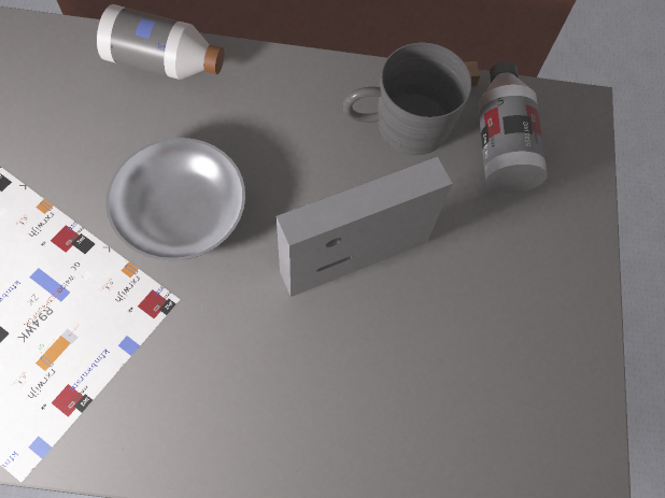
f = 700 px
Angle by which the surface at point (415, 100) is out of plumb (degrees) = 89
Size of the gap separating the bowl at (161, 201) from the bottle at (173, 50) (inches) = 3.2
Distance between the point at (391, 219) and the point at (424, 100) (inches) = 9.0
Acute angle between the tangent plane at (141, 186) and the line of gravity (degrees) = 55
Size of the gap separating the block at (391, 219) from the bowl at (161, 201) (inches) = 2.1
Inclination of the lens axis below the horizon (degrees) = 67
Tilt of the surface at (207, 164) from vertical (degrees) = 45
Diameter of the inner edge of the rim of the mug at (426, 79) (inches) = 3.5
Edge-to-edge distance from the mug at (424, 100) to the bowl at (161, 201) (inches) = 5.0
